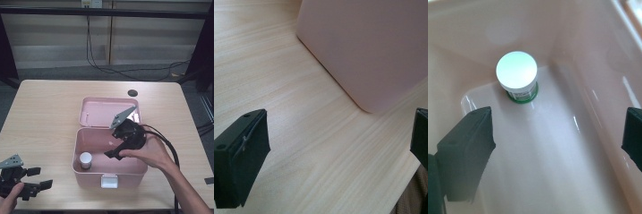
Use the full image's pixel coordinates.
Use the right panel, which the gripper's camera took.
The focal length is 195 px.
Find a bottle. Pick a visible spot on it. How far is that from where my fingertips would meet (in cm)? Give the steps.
Where the fingertips would meet: at (556, 118), depth ≈ 11.2 cm
Bottle: at (516, 77), depth ≈ 18.3 cm
Ahead = object depth - fingertip depth = 18.3 - 11.2 = 7.1 cm
Right of the fingertips ≈ -3.2 cm
Down from the fingertips ≈ -3.5 cm
Total distance = sqrt(ahead^2 + right^2 + down^2) = sqrt(7.1^2 + (-3.2)^2 + (-3.5)^2) = 8.5 cm
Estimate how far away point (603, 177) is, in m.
0.21
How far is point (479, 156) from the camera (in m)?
0.08
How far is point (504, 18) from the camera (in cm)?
16.5
